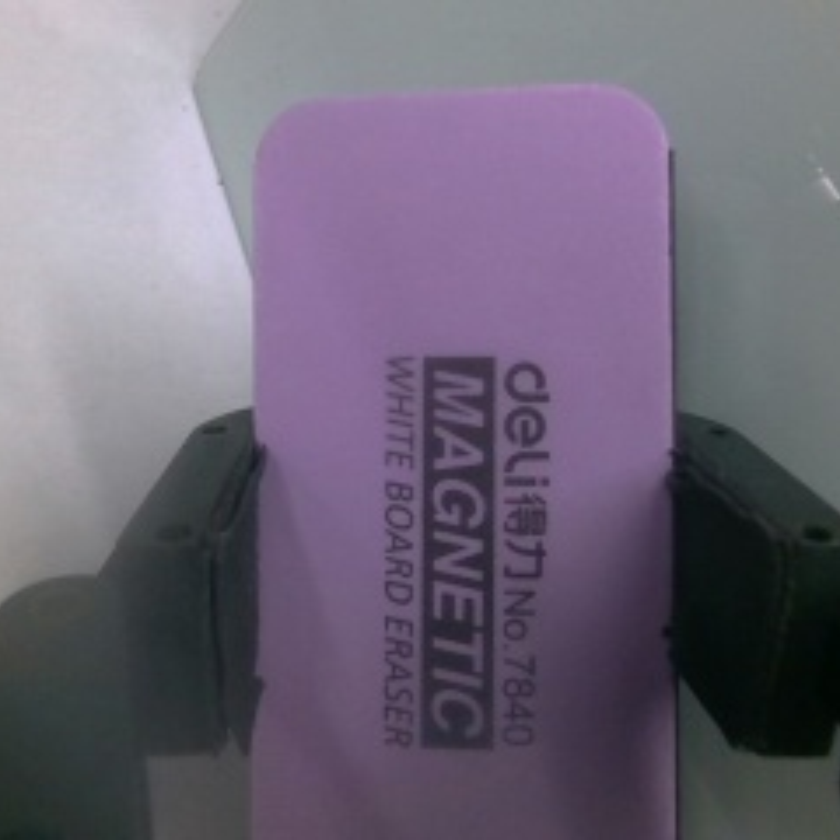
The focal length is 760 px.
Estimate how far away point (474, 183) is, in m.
0.081
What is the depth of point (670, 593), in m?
0.077
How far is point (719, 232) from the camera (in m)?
0.102
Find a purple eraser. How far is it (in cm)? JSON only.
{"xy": [463, 211], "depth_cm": 8.1}
